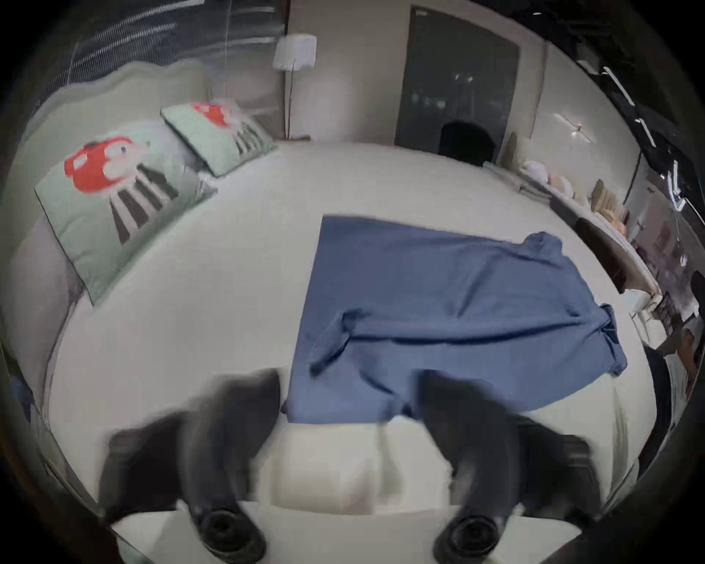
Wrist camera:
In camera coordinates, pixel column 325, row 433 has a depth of 14 centimetres.
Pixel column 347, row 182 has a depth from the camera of 50 centimetres.
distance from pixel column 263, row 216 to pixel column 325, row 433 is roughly 36 centimetres
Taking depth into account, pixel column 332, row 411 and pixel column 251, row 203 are 43 centimetres apart.
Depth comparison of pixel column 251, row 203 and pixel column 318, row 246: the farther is pixel column 251, row 203.
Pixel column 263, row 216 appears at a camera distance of 36 centimetres.
